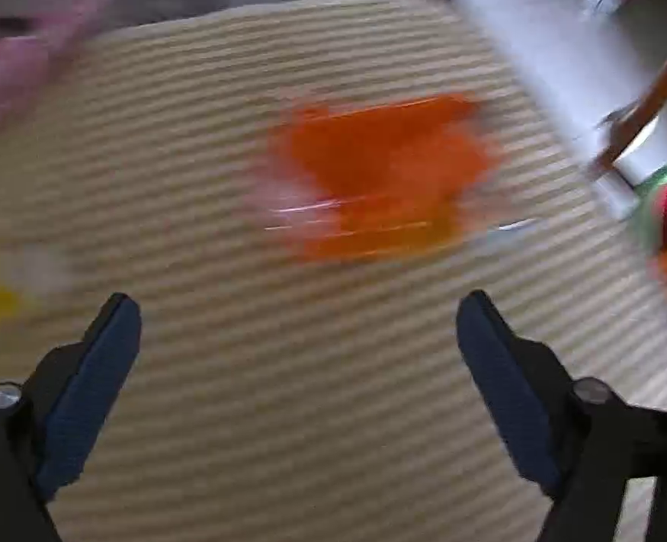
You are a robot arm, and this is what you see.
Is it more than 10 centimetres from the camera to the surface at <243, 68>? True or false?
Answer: True.
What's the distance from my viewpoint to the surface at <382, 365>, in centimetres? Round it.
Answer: Roughly 20 centimetres.
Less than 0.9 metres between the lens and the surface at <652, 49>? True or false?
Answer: False.
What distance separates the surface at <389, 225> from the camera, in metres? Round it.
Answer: Roughly 0.18 metres.
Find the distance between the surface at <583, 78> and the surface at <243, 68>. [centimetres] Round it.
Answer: Roughly 157 centimetres.
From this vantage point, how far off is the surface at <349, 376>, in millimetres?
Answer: Roughly 199 millimetres.
